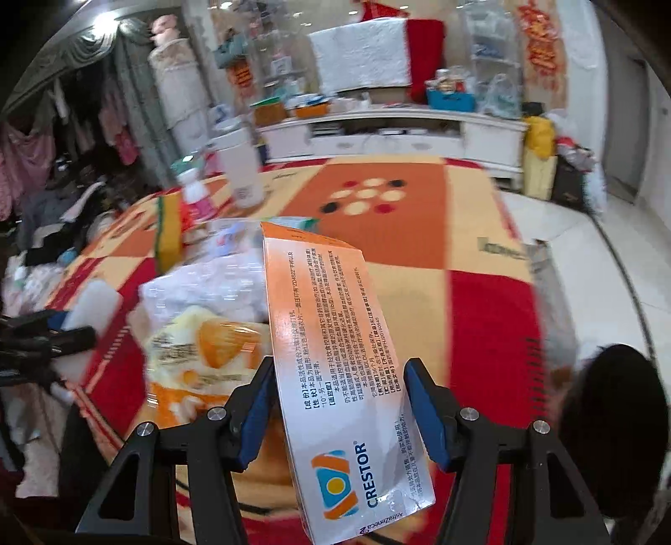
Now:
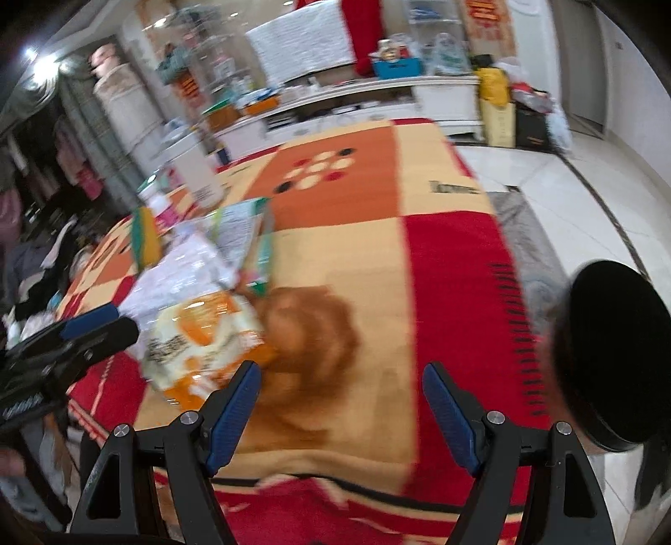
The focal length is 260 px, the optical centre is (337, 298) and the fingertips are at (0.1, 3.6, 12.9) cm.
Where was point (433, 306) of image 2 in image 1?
[467, 373]
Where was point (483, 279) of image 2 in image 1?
[517, 353]
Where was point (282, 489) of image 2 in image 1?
[292, 523]
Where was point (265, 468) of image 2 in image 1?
[277, 500]
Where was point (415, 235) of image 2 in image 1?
[459, 294]
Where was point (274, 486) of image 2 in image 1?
[284, 519]
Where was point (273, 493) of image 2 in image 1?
[283, 525]
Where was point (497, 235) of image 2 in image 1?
[533, 307]
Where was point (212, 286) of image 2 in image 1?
[249, 309]
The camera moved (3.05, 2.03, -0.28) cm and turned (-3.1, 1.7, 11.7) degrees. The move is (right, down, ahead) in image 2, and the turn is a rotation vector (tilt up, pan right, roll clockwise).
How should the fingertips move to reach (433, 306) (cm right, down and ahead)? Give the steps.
Same point in image 1: (467, 373)
Lens distortion: too large to triangulate
Depth ~ 18.0 cm
Right of the camera ~ 7.0 cm
Down from the camera ~ 0.6 cm
Offset = (right, down, depth) - fingertips = (7.0, 0.6, 18.0) - (0.1, 3.6, 12.9) = (6.9, -3.0, 5.1) cm
Would closing now pinch that exact spot? no
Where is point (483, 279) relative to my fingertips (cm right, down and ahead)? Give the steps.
Same point in image 1: (517, 353)
Lens distortion: too large to triangulate
Depth ~ 18.2 cm
Right of the camera ~ 11.6 cm
Down from the camera ~ -1.5 cm
Offset = (right, down, depth) - fingertips = (11.6, -1.5, 18.2) - (0.1, 3.6, 12.9) = (11.5, -5.1, 5.3) cm
Would closing now pinch that exact spot? no
